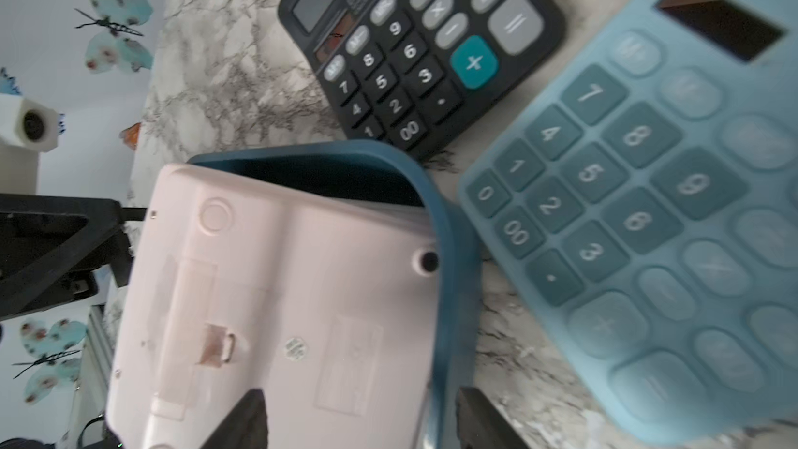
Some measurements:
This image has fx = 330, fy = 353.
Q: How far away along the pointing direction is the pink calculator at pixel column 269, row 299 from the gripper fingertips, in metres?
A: Something like 0.036 m.
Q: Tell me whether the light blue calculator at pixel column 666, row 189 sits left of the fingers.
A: No
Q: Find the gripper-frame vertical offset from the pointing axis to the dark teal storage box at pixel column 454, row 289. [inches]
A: The gripper's vertical error to the dark teal storage box at pixel column 454, row 289, expressed in its own frame, is 1.0 in up.
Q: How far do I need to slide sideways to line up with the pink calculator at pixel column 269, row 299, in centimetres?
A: Roughly 3.3 cm to the left for the pink calculator at pixel column 269, row 299.
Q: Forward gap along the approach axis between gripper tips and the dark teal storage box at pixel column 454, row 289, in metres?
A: 0.021 m or so.
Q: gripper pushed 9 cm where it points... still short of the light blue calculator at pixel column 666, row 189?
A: No
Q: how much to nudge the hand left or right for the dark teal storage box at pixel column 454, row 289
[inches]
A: 1.2 in to the right, approximately.
